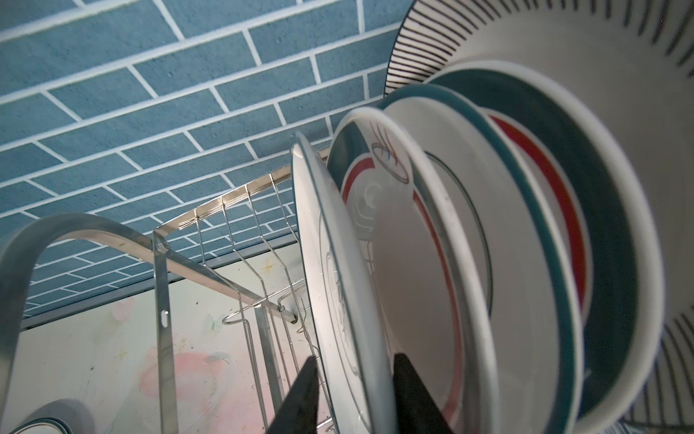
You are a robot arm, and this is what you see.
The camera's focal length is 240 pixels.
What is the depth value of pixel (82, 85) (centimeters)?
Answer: approximately 25.1 centimeters
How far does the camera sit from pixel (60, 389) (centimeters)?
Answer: approximately 48.6 centimeters
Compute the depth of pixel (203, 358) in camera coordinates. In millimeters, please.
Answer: approximately 477 millimeters
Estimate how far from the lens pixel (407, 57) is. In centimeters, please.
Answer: approximately 15.1 centimeters
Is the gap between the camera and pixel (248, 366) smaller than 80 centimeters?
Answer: yes
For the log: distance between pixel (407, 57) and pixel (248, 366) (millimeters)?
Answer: approximately 518 millimeters
